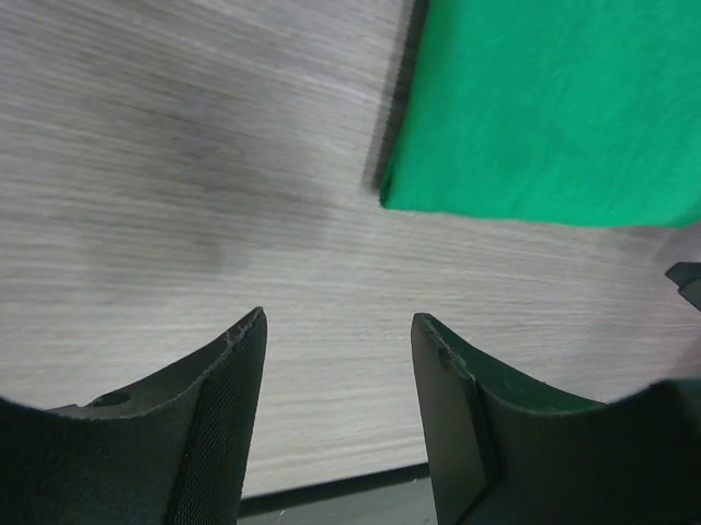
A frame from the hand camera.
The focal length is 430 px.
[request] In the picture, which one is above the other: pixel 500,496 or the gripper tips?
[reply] the gripper tips
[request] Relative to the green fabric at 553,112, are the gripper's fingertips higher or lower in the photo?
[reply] lower
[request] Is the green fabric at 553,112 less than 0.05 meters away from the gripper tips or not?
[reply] no
